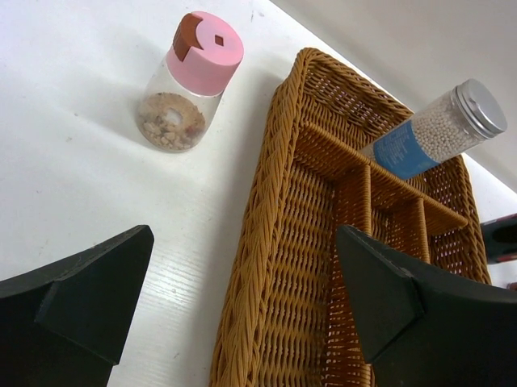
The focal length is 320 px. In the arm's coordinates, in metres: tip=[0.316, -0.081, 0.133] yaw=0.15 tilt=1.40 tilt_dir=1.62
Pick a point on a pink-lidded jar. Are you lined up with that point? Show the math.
Pink-lidded jar: pixel (192, 76)
Going straight down, the gripper lands at: (166, 283)
Gap right in the image ≈ -0.025 m (as if seen from straight overhead; perspective puts the point's pixel right of the landing spot)
Gap up in the image ≈ 0.120 m
Image right, in the arm's axes = (cos(yaw), sin(yaw)) = (cos(0.15), sin(0.15)) = (0.989, 0.149)
Image up, in the arm's axes = (-sin(yaw), cos(yaw)) = (-0.149, 0.989)
Move = gap right × image right + gap up × image up = -0.025 × (0.989, 0.149) + 0.120 × (-0.149, 0.989) = (-0.043, 0.115) m
Goal = tip + move = (0.316, -0.081) + (-0.043, 0.115) = (0.273, 0.034) m
Length of the move = √((-0.043)² + 0.115²) = 0.123 m
Lined up (within 0.02 m)? 0.123 ≥ 0.02, so no
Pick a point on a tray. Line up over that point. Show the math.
Tray: pixel (286, 334)
Going straight down, the gripper lands at: (166, 283)
Gap right in the image ≈ 0.104 m
Gap up in the image ≈ -0.033 m
Image right, in the arm's axes = (cos(yaw), sin(yaw)) = (cos(0.15), sin(0.15)) = (0.989, 0.149)
Image up, in the arm's axes = (-sin(yaw), cos(yaw)) = (-0.149, 0.989)
Move = gap right × image right + gap up × image up = 0.104 × (0.989, 0.149) + (-0.033) × (-0.149, 0.989) = (0.108, -0.017) m
Goal = tip + move = (0.316, -0.081) + (0.108, -0.017) = (0.424, -0.098) m
Length of the move = √(0.108² + (-0.017)²) = 0.109 m
Already lined up (within 0.02 m)? 0.109 ≥ 0.02, so no
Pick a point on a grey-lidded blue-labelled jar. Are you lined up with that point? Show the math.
Grey-lidded blue-labelled jar: pixel (465, 117)
Going straight down, the gripper lands at: (166, 283)
Gap right in the image ≈ 0.207 m
Gap up in the image ≈ 0.141 m
Image right, in the arm's axes = (cos(yaw), sin(yaw)) = (cos(0.15), sin(0.15)) = (0.989, 0.149)
Image up, in the arm's axes = (-sin(yaw), cos(yaw)) = (-0.149, 0.989)
Move = gap right × image right + gap up × image up = 0.207 × (0.989, 0.149) + 0.141 × (-0.149, 0.989) = (0.184, 0.170) m
Goal = tip + move = (0.316, -0.081) + (0.184, 0.170) = (0.500, 0.089) m
Length of the move = √(0.184² + 0.170²) = 0.251 m
Lined up (within 0.02 m)? 0.251 ≥ 0.02, so no
